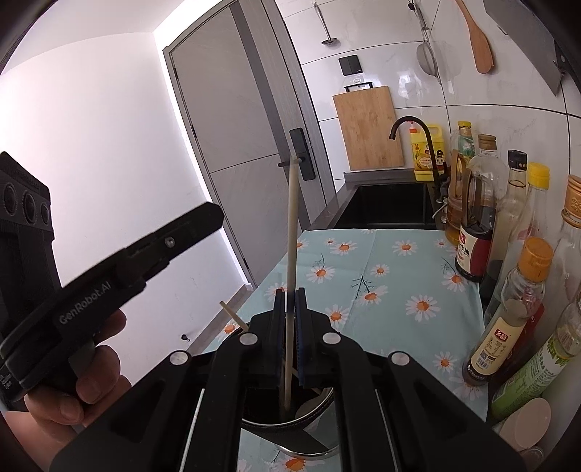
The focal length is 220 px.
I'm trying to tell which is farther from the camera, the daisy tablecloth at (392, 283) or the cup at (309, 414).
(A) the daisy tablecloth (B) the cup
(A) the daisy tablecloth
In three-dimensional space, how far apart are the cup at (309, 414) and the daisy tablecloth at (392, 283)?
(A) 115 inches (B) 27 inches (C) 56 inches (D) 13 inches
(D) 13 inches
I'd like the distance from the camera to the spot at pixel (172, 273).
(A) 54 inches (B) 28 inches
(A) 54 inches
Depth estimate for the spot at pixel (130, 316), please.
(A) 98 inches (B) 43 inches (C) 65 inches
(B) 43 inches
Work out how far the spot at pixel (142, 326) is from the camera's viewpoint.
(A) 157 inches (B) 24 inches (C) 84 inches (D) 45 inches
(D) 45 inches
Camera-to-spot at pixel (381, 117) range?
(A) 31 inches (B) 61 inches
(A) 31 inches
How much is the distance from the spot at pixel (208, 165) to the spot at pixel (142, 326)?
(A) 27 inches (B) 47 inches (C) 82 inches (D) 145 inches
(B) 47 inches
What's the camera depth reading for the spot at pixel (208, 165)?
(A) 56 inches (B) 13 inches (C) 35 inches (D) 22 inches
(A) 56 inches
